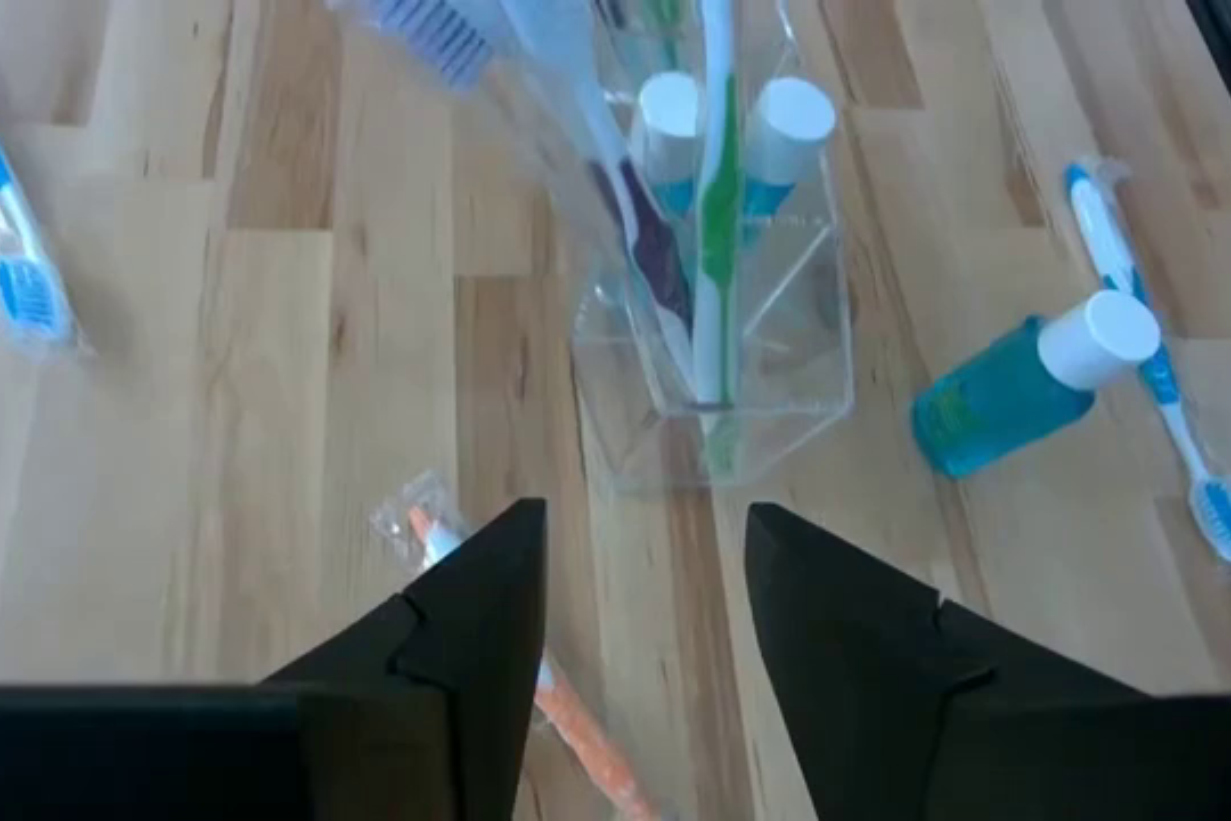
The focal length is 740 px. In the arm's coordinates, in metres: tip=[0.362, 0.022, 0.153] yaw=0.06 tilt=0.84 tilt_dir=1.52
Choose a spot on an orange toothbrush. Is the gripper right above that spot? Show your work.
Orange toothbrush: at (584, 742)
Going straight down, the gripper lands at: (573, 683)
Offset right in the image ≈ 0.004 m
Offset up in the image ≈ -0.017 m
Image right, in the arm's axes = (cos(yaw), sin(yaw)) = (cos(0.06), sin(0.06)) = (0.998, 0.060)
Image up, in the arm's axes = (-sin(yaw), cos(yaw)) = (-0.060, 0.998)
Move = offset right × image right + offset up × image up = 0.004 × (0.998, 0.060) + (-0.017) × (-0.060, 0.998) = (0.005, -0.017) m
New position = tip + move = (0.362, 0.022) + (0.005, -0.017) = (0.367, 0.005) m
Distance to move = √(0.005² + (-0.017)²) = 0.018 m
Lined up (within 0.02 m)? 0.018 < 0.02, so yes
